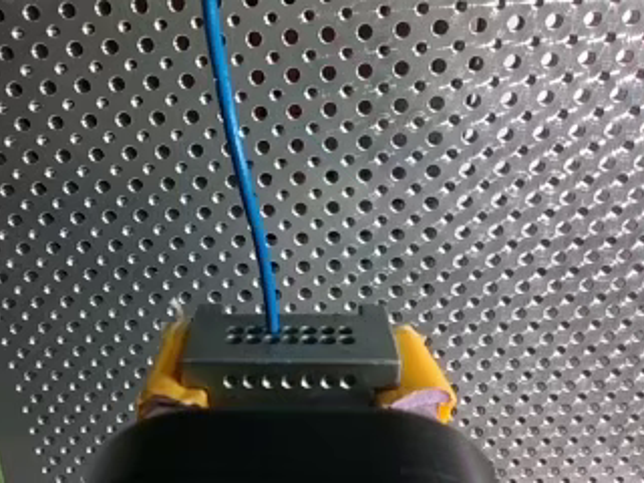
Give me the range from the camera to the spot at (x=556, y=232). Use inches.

15.2 in

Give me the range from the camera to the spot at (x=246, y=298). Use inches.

15.9 in

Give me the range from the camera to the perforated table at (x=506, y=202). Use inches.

14.9 in

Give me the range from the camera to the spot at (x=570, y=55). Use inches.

13.5 in

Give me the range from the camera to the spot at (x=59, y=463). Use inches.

18.1 in

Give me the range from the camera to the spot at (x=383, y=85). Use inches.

13.7 in

